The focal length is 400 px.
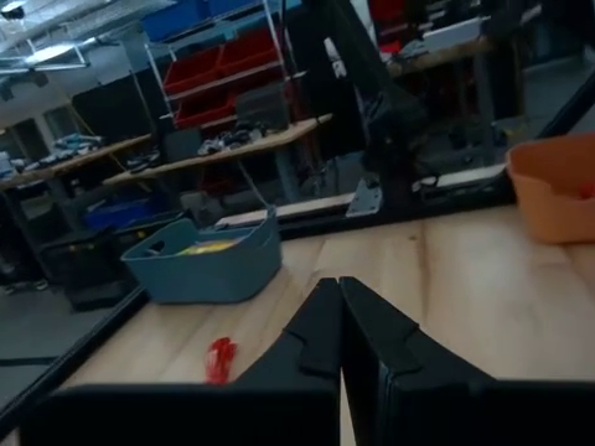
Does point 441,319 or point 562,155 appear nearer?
point 441,319

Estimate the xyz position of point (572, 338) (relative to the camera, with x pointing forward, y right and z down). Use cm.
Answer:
(29.6, 20.4, 8.6)

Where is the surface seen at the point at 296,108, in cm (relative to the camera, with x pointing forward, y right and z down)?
(332.1, -0.9, -94.6)

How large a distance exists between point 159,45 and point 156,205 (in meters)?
1.520

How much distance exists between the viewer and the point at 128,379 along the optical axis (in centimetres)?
41.2

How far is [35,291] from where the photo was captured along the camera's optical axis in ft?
11.393

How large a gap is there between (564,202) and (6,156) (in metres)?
3.758

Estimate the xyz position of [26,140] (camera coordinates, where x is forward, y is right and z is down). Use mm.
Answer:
(4263, -2918, -886)

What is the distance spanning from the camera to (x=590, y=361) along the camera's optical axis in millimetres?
274

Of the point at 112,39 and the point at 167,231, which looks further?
the point at 112,39

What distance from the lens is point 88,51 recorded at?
13.632ft

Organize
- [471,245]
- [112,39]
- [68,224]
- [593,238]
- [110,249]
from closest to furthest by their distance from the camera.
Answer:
[593,238]
[471,245]
[110,249]
[68,224]
[112,39]

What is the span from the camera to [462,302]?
0.373 meters

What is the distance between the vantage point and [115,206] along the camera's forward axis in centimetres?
309.1

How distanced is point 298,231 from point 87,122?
418.3cm

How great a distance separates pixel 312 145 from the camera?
3.307 m

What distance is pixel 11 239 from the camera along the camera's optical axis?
10.810 ft

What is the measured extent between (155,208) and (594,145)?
297.7cm

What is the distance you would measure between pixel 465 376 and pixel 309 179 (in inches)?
126.24

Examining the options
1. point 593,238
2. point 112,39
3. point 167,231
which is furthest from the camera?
point 112,39

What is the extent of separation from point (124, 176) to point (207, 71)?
1.143 meters

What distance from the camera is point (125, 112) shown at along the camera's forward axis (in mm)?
3976
